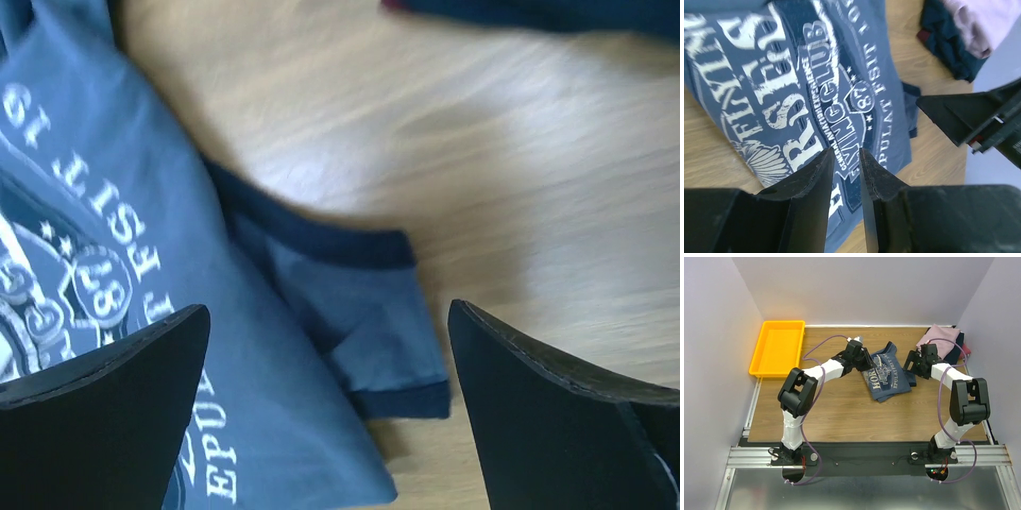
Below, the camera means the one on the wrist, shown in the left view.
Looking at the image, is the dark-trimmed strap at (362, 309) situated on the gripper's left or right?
right
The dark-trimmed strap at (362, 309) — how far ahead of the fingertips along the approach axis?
1.8cm
